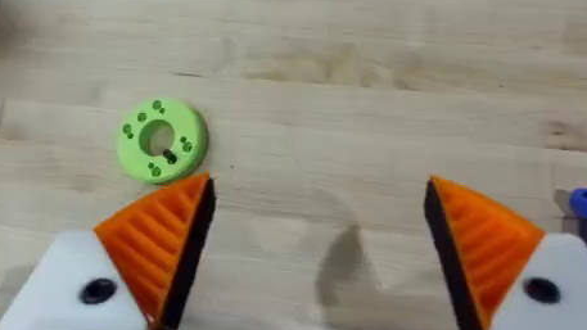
<question>Estimate depth: pixel (281, 127). Report lengths in m. A rough figure will do. Answer in JSON.</question>
<answer>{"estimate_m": 0.46}</answer>
<question>Depth difference? pixel (63, 5) vs. pixel (452, 53). Report lengths in m. A rough figure will do. Answer in JSON.</question>
<answer>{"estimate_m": 0.11}</answer>
<question>I'd like to know the distance between pixel (285, 274) and pixel (181, 59). Report lengths in m. A rough figure will do. Answer in JSON.</question>
<answer>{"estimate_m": 0.25}</answer>
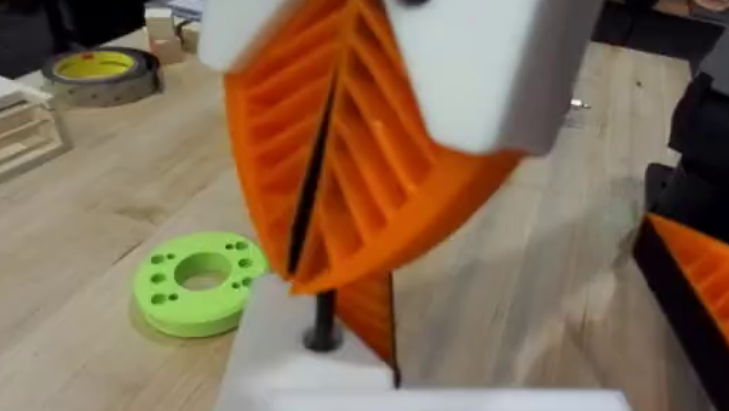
<question>Estimate depth: pixel (283, 179). Report lengths in m. A rough figure will do. Answer in JSON.</question>
<answer>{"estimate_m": 0.16}</answer>
<question>Depth difference? pixel (685, 2) vs. pixel (410, 173). Report lengths in m. A rough figure will do. Answer in JSON.</question>
<answer>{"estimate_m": 1.42}</answer>
<question>I'd like to know the distance between pixel (166, 179) and pixel (32, 60). Report lengths in m. A rough figure will do. Answer in JSON.</question>
<answer>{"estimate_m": 2.65}</answer>
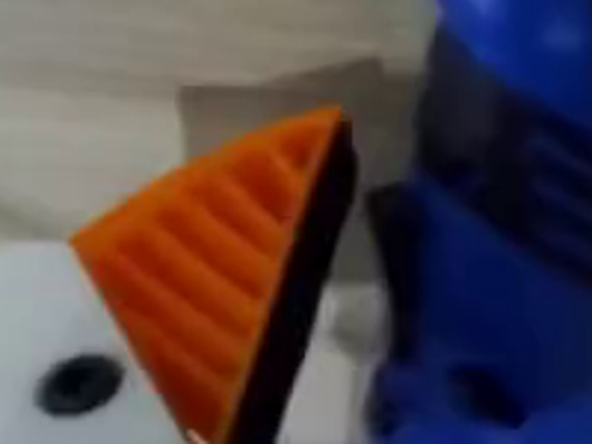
<question>Estimate depth: pixel (93, 96). Report lengths in m. A rough figure will do. Answer in JSON.</question>
<answer>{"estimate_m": 0.23}</answer>
<question>I'd like to know the distance between pixel (415, 415) and pixel (93, 96). Report lengths in m. A rough figure will do. Answer in JSON.</question>
<answer>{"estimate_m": 0.09}</answer>
